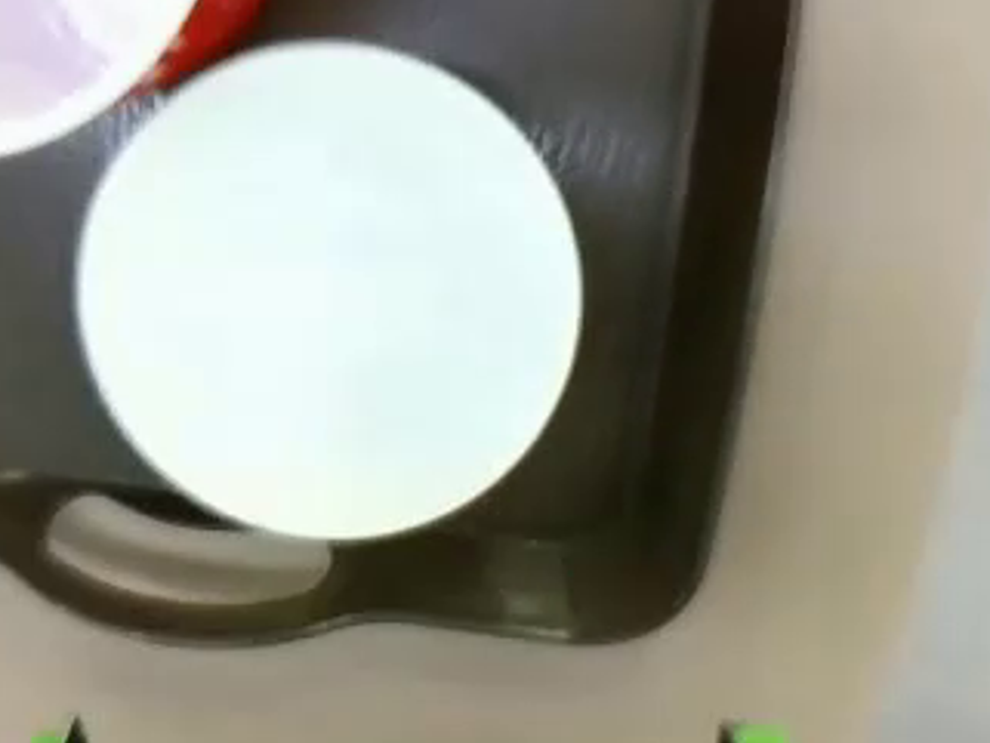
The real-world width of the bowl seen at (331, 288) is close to 115 mm.
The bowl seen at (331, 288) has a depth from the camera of 252 mm.
